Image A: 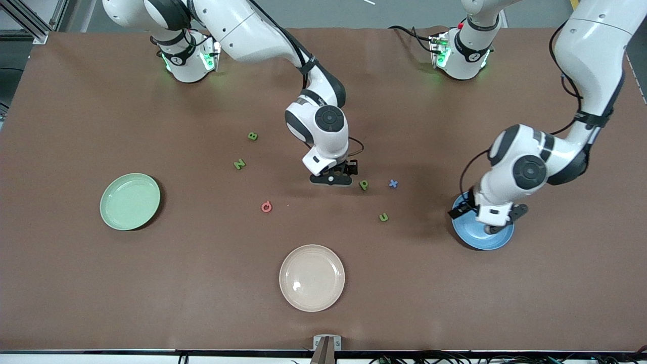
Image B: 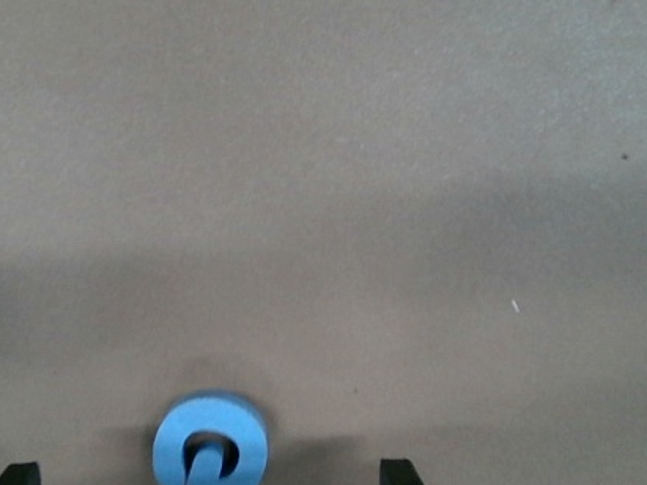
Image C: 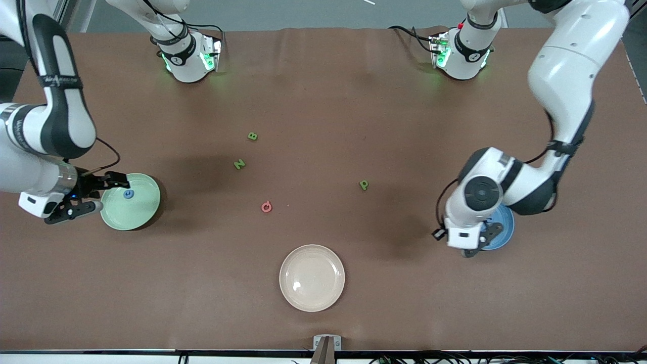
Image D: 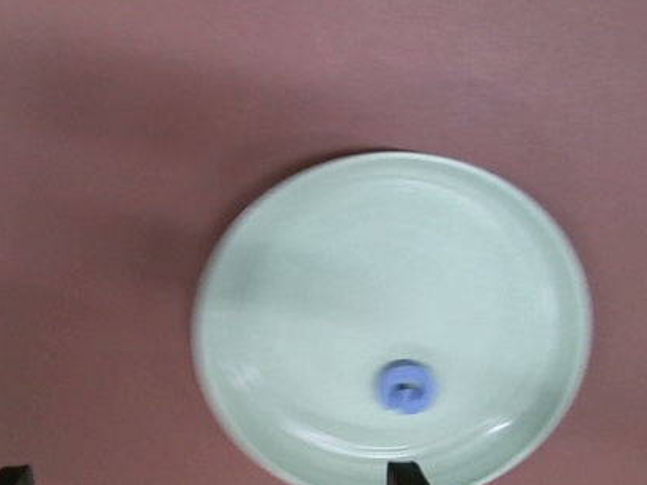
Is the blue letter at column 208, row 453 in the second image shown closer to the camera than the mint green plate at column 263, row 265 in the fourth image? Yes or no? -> Yes
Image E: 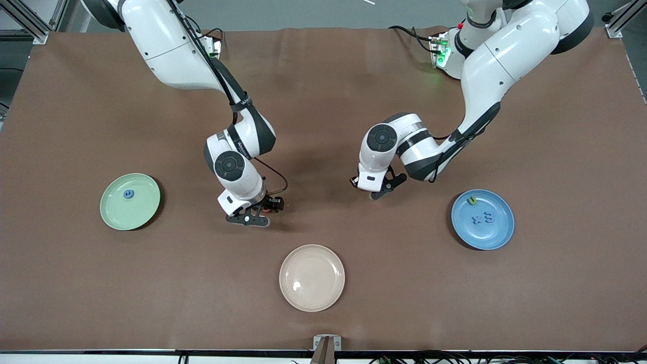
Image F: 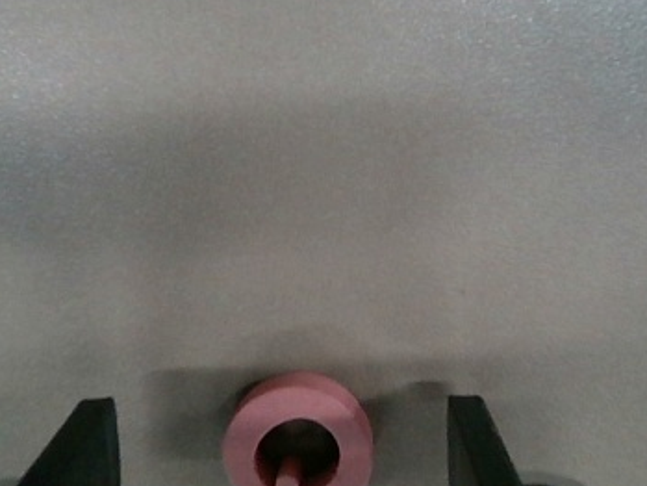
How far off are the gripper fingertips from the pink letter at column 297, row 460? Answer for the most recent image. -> Around 1 centimeter
